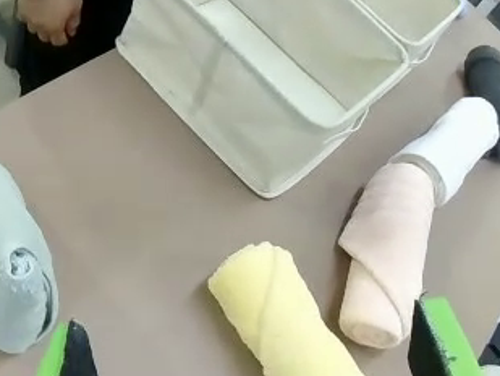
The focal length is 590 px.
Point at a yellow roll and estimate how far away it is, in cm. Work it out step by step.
Pixel: (298, 354)
Endpoints: (262, 375), (334, 335)
Size in pixels = √((334 − 262)² + (375 − 335)²) = 82 px
True size ≈ 7.6 cm
Depth = focal length × true size ÷ size in pixels = 590 × 7.6 ÷ 82 = 54.7 cm
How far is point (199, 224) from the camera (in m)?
0.620
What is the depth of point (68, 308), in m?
0.527
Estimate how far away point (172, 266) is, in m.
0.585
